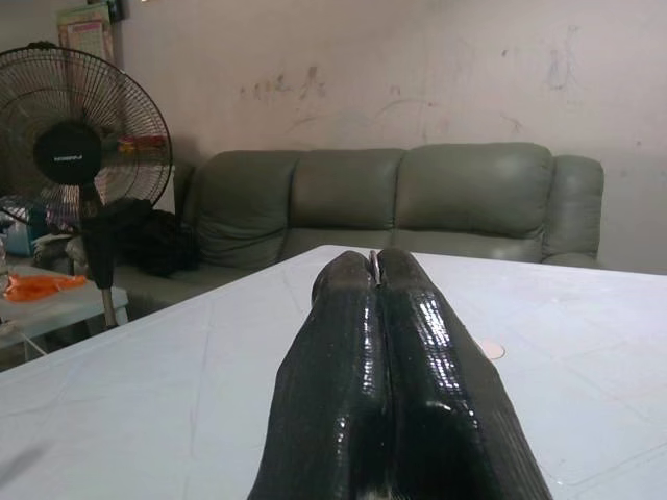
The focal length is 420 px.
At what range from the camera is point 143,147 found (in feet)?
3.34

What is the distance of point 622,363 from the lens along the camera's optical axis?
387 mm

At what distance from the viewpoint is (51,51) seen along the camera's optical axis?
0.88m

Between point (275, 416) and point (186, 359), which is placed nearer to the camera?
point (275, 416)

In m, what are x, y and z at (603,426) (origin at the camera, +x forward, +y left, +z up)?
(0.298, -0.193, -0.129)

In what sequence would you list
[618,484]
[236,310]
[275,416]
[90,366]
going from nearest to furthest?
1. [275,416]
2. [618,484]
3. [90,366]
4. [236,310]

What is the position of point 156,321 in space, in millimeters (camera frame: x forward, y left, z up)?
(501, 210, -91)

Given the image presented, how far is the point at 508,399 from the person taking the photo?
6.3cm

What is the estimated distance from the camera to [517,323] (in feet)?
1.57

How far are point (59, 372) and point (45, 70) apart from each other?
2.609 ft

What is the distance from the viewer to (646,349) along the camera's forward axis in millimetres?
412

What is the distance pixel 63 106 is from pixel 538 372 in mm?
1047

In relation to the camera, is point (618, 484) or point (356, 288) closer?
point (356, 288)

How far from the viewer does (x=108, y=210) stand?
1.07 metres

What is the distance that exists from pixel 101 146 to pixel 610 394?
1021mm

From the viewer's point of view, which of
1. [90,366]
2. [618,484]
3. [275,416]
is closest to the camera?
[275,416]

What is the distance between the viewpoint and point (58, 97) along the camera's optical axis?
92.3cm

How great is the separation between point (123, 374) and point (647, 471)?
399 mm

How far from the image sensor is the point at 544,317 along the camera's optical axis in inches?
19.59

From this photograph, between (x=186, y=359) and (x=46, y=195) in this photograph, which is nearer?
(x=186, y=359)

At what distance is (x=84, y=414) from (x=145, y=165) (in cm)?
83.4

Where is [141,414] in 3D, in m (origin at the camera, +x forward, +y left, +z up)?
(0.320, 0.146, -0.129)

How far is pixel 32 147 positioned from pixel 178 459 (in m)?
0.91
